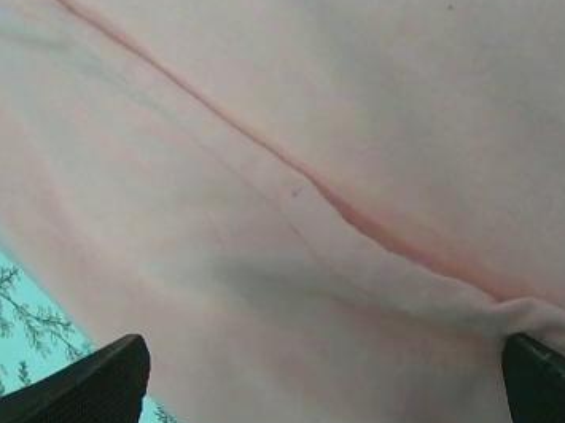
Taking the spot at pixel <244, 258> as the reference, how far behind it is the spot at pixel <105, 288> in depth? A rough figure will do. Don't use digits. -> Thirty-four millimetres.
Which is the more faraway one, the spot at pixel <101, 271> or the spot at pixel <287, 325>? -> The spot at pixel <101, 271>.
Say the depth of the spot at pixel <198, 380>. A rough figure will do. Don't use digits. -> One hundred ninety-six millimetres.
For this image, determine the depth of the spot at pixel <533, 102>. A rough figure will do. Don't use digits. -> One hundred thirty-four millimetres.
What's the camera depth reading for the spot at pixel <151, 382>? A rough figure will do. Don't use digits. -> Two hundred six millimetres.
